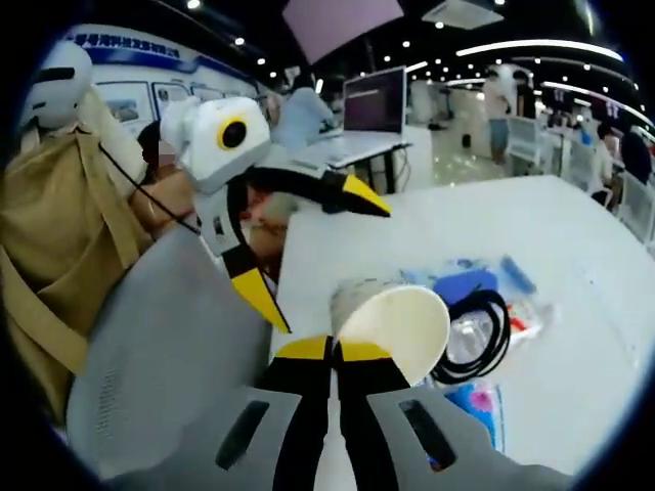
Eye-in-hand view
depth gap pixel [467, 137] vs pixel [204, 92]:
1.913 m
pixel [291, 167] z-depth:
0.183 m
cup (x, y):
[397, 324]
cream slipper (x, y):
not visible
